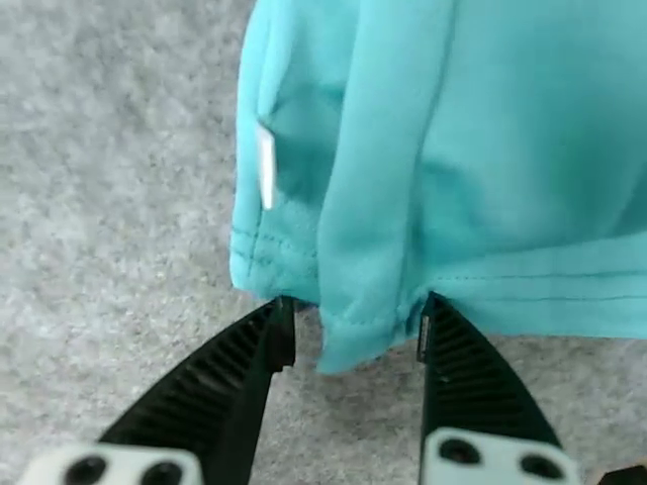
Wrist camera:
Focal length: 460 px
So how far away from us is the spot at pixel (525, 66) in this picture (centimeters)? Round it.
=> about 11 centimeters
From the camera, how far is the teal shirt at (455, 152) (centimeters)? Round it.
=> about 12 centimeters
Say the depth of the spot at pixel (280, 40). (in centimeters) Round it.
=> about 11 centimeters
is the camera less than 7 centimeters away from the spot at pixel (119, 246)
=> nope
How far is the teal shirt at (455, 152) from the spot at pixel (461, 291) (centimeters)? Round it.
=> about 4 centimeters
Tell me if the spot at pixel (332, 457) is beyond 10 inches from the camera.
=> nope
